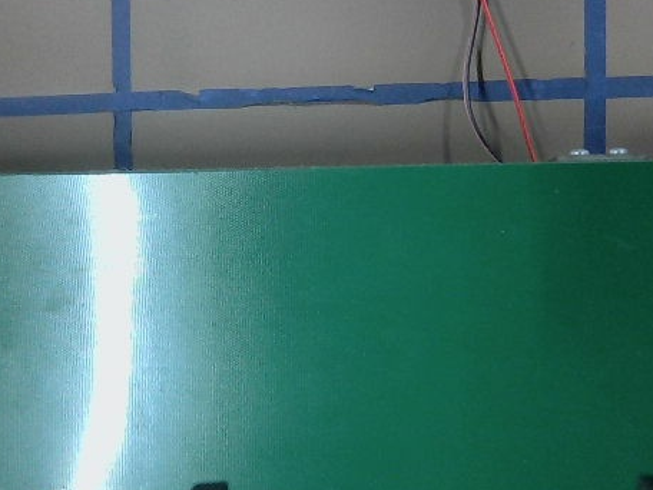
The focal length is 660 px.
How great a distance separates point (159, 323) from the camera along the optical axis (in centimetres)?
27.9

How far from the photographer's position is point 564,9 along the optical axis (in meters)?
0.307

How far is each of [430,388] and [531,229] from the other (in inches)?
2.90

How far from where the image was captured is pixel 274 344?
270 mm

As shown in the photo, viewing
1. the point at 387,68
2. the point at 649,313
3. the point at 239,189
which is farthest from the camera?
the point at 387,68

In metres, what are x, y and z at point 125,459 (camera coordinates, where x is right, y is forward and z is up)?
(-0.084, 0.284, -0.090)

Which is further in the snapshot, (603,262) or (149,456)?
(149,456)

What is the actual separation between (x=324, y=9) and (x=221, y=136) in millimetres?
82

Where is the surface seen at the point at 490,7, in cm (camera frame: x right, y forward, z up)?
(7.9, 31.5, 11.4)

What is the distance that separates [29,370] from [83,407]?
2.9 cm

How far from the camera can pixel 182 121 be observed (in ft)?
1.143

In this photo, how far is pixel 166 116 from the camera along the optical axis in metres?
0.350

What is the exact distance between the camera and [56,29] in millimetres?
360

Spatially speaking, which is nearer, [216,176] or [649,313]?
[649,313]

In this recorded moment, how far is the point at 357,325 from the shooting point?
10.36 inches

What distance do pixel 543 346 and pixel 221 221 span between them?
136mm

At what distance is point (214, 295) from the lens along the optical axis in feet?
0.899

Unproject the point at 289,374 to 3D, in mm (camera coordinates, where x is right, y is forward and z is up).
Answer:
(-15, 269, -52)

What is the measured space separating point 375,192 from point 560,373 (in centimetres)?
10.0

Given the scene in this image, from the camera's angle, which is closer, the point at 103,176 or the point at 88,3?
the point at 103,176

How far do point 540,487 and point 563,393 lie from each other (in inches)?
1.50

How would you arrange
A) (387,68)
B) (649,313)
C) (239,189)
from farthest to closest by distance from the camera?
(387,68) > (239,189) > (649,313)

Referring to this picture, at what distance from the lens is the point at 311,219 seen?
0.264 metres
